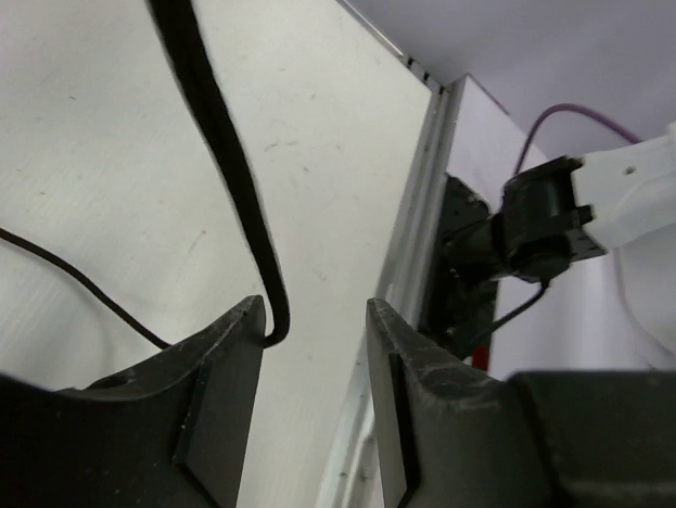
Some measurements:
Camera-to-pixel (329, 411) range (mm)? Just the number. 317
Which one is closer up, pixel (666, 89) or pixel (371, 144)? pixel (371, 144)
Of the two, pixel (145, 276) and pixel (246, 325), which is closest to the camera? pixel (246, 325)
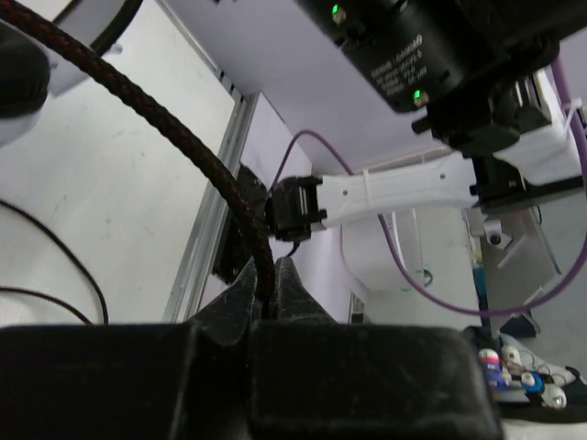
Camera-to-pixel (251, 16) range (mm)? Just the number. 577
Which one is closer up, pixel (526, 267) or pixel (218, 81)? pixel (218, 81)
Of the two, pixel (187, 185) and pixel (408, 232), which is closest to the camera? pixel (187, 185)
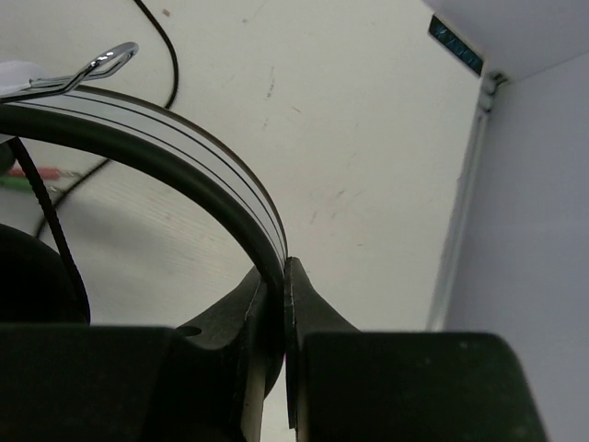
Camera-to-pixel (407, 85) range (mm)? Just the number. 442
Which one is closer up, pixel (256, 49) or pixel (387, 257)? pixel (256, 49)
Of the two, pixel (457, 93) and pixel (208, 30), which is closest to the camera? pixel (208, 30)
